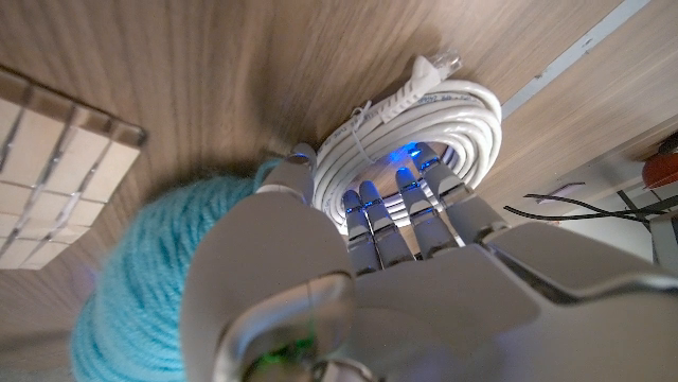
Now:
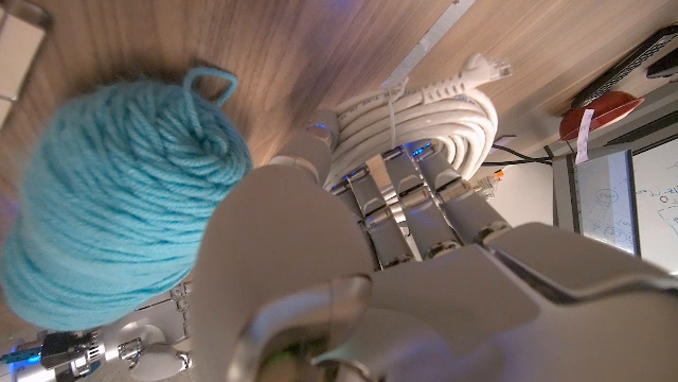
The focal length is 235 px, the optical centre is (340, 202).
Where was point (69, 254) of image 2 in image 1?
[131, 361]
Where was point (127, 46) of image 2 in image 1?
[206, 147]
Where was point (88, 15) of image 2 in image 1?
[177, 128]
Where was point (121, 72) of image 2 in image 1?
[197, 168]
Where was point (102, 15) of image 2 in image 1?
[189, 126]
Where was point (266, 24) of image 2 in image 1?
[335, 117]
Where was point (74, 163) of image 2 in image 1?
[148, 277]
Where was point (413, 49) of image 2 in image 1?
hidden
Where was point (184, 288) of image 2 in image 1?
hidden
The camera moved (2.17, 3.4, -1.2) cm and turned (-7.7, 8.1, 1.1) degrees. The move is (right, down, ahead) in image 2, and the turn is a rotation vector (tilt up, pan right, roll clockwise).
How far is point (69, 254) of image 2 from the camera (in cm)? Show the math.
In image 1: (131, 361)
Lens distortion: small, but non-square pixels can throw off triangulation
Depth ≈ 12.0 cm
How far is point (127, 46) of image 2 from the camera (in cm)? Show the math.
In image 1: (206, 147)
Lens distortion: small, but non-square pixels can throw off triangulation
Depth ≈ 12.6 cm
